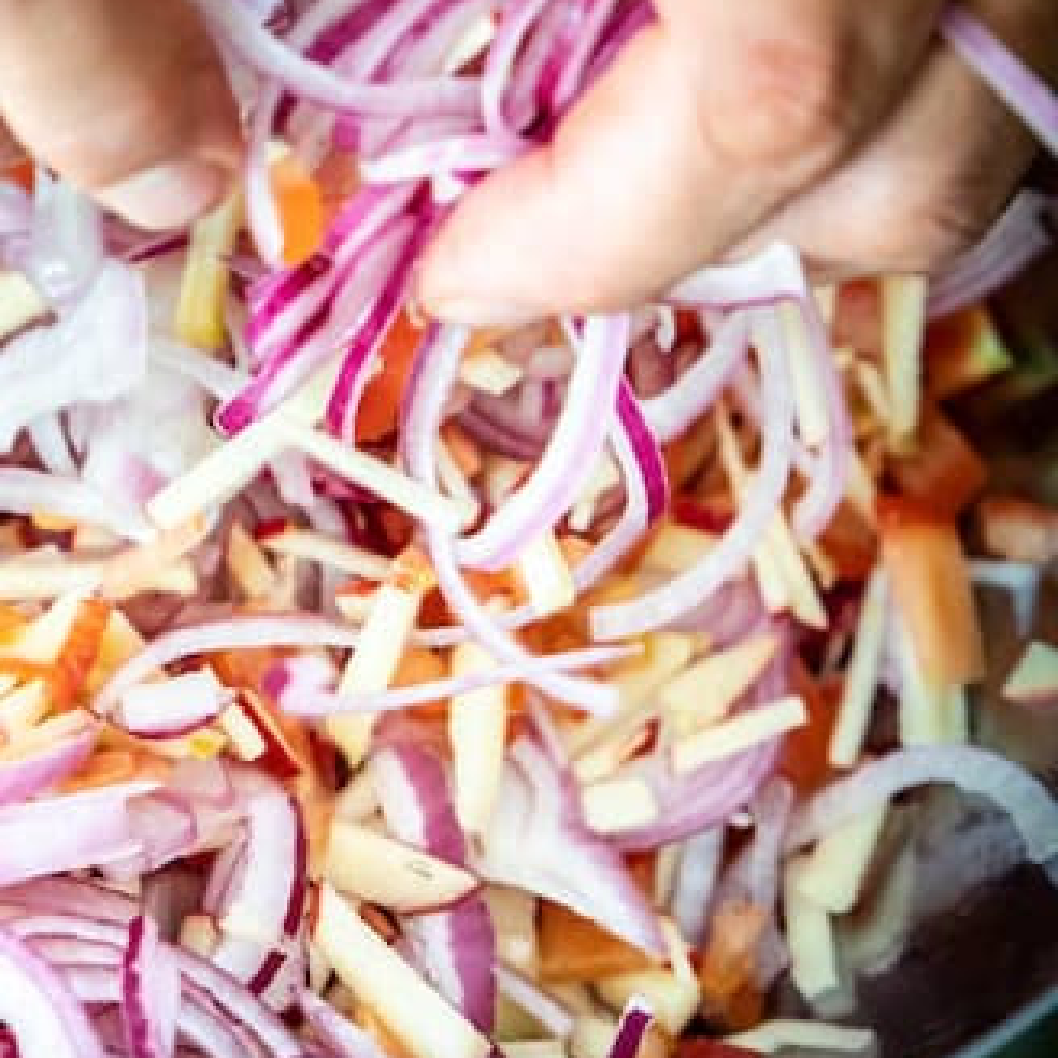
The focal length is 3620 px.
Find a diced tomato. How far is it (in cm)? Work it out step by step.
Location: (930, 591)
Edges: (901, 495), (962, 682)
Size in the image = sqrt((962 - 901)**2 + (682 - 495)**2) = 197 px
Actual size ~ 2.3 cm
Distance from the camera = focal length * actual size / size in the image = 3620 * 2.3 / 197 = 42.3 cm
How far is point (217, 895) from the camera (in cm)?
39.8
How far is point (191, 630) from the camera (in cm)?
40.1
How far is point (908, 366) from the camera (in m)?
0.426
